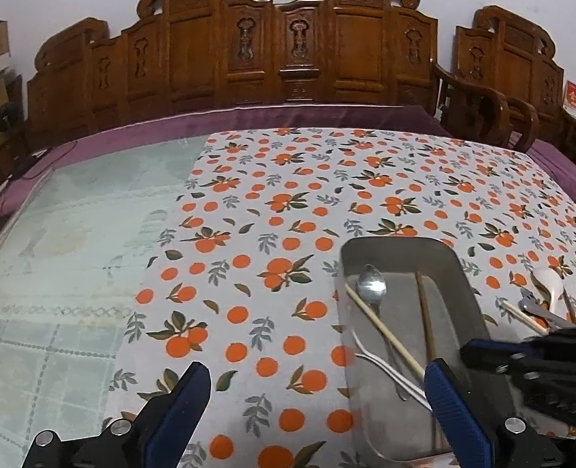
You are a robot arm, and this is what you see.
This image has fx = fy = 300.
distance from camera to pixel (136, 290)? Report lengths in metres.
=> 0.329
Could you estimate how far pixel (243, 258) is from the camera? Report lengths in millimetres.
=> 357
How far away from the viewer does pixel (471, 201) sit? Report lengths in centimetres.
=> 44.5
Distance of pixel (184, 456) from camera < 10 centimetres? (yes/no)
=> No
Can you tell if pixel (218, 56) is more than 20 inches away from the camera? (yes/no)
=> Yes
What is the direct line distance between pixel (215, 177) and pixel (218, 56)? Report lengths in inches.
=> 37.0
